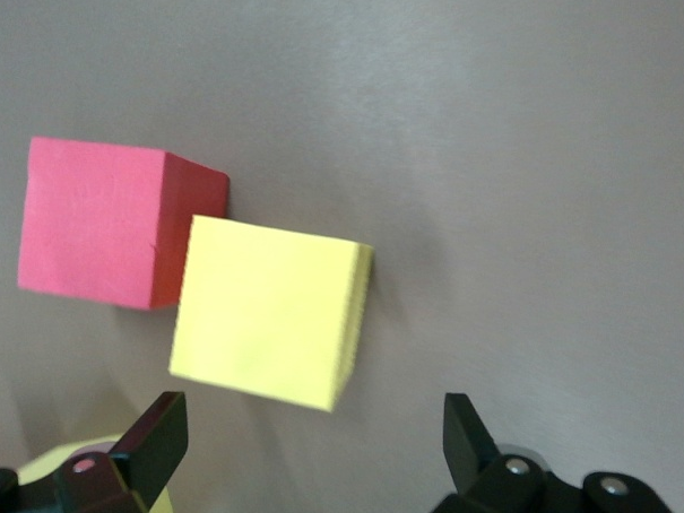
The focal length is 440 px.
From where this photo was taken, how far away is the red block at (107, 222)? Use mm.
around 168 millimeters
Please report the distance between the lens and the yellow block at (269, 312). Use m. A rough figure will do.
around 0.16 meters
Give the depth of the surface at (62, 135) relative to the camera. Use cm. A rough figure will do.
around 24 centimeters
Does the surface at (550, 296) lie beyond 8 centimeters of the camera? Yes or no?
yes
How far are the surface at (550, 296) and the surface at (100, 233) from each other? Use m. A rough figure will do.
around 0.19 meters
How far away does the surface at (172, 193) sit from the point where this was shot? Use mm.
around 171 millimeters
